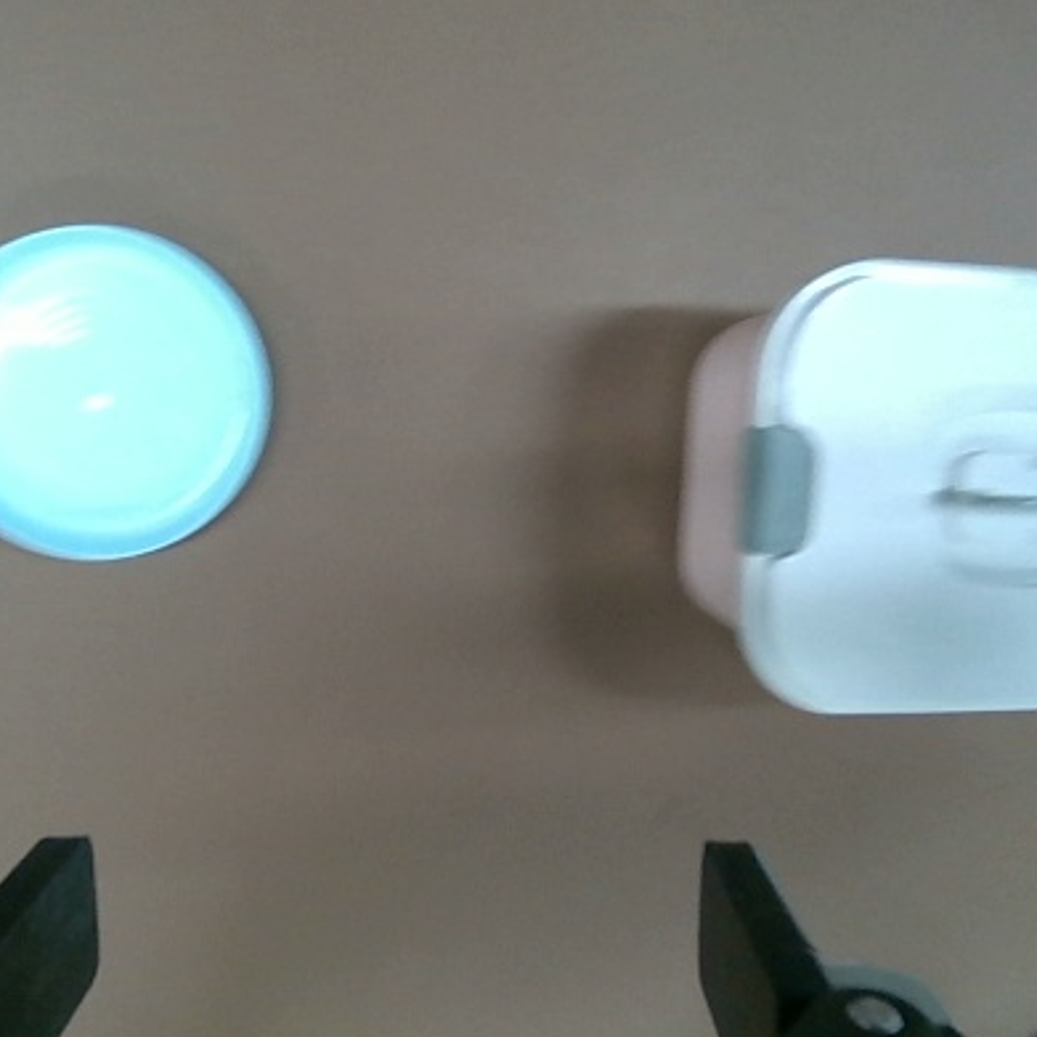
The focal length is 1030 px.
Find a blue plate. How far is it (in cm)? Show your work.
Location: (91, 372)
Edge pixels: (91, 226), (91, 558)
Apparent span = 558 − 226 = 332 px
True span ≈ 18.5 cm
Distance from the camera = focal length × true span / apparent span = 1030 × 18.5 / 332 = 57.4 cm
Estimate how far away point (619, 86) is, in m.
0.634
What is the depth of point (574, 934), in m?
0.696
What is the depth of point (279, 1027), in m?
0.658
